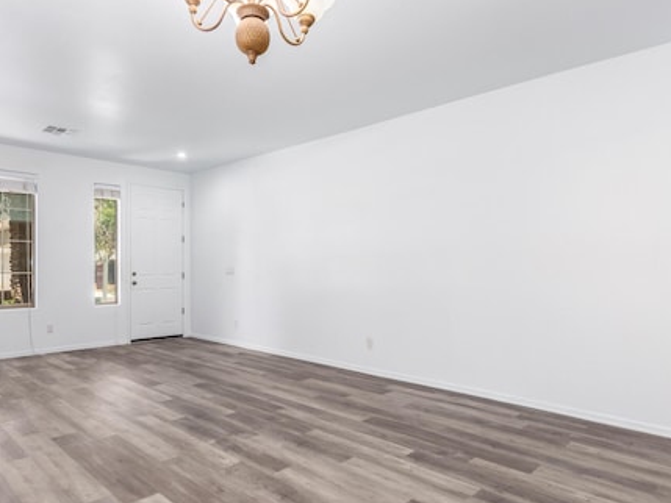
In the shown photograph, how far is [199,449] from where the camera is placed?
2.87 m

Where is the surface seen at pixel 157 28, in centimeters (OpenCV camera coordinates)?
(-115, -143, 289)

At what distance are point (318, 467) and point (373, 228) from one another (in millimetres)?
2889

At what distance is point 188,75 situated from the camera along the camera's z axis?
143 inches

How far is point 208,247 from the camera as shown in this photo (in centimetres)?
713

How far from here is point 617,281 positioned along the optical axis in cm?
361

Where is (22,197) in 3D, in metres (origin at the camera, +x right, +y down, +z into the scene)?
(-4.18, -0.72, 5.78)

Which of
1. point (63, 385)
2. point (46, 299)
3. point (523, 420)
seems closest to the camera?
point (523, 420)

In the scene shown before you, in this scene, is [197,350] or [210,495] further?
[197,350]

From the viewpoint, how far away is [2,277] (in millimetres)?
5590

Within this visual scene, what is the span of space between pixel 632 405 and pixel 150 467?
11.1ft

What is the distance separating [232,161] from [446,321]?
13.1ft

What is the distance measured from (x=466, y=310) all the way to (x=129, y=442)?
3.06m

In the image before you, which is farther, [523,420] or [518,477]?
[523,420]

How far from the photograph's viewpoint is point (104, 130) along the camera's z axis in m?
5.01

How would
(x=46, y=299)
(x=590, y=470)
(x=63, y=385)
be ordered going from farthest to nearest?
(x=46, y=299) > (x=63, y=385) > (x=590, y=470)

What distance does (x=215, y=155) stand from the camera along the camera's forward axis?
20.6 ft

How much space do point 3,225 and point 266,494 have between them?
5.39 meters

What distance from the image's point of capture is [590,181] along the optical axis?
12.3 feet

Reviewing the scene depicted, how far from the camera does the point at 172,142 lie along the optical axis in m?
5.59

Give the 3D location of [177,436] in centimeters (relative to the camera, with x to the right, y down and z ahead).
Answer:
(-111, 130, 308)

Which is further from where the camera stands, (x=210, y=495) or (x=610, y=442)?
(x=610, y=442)

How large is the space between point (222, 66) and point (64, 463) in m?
2.95
